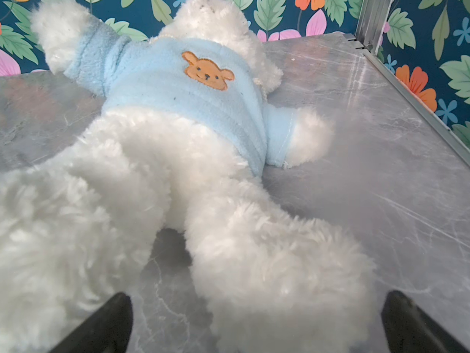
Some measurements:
The white plush bear lies to the gripper's left.
Seen from the camera, the white plush bear lies at a depth of 7.7 cm.
From the hand camera's perspective, the white plush bear is offset from the gripper centerline by 3.0 cm up.
